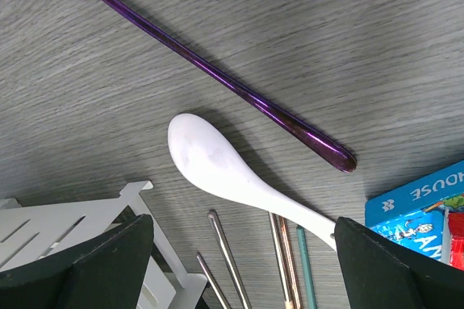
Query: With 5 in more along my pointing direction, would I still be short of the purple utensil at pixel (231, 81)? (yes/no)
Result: no
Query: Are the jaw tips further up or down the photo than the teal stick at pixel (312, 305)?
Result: The jaw tips are further up in the photo.
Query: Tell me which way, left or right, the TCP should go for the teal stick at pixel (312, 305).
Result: That's right.
